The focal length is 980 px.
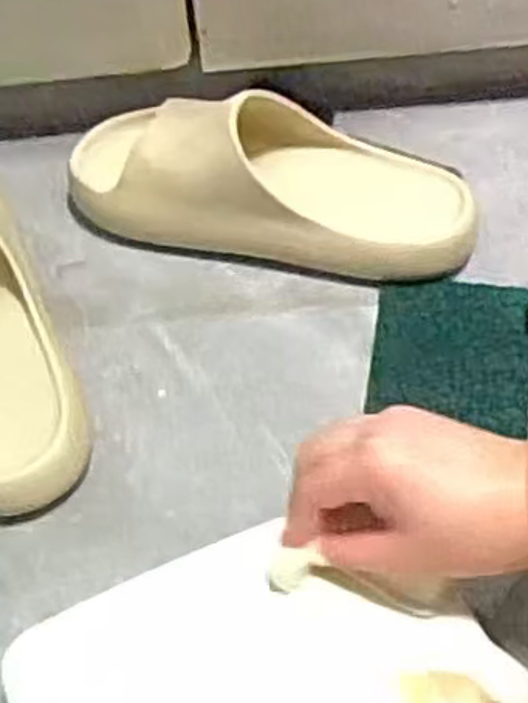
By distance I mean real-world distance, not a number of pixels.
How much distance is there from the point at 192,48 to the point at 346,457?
367 mm

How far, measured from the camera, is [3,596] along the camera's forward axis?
1.713 ft

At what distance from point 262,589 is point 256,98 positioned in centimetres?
31.8

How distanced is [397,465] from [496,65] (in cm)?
42.4

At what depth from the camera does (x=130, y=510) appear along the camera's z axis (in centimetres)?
55.2

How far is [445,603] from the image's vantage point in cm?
45.7

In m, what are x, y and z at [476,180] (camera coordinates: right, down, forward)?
(0.150, -0.119, 0.692)

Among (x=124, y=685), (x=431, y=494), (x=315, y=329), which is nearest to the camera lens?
(x=431, y=494)

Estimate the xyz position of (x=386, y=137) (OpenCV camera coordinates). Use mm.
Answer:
(89, -152, 712)

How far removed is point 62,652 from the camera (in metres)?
0.454

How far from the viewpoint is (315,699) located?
1.427ft

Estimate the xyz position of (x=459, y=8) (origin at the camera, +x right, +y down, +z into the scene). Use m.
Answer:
(0.134, -0.232, 0.682)

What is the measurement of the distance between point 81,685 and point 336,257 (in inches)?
12.32

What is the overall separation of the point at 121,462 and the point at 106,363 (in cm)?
6.8

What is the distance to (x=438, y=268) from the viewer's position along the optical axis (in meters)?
0.633

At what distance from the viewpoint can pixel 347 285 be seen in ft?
2.098

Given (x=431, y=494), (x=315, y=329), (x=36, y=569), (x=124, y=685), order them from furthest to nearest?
(x=315, y=329)
(x=36, y=569)
(x=124, y=685)
(x=431, y=494)

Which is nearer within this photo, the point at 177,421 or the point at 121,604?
the point at 121,604

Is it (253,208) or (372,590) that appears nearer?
(372,590)

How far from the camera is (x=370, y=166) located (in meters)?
0.654

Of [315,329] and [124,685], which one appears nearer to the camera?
[124,685]

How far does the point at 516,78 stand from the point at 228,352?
323mm

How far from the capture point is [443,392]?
1.942 feet
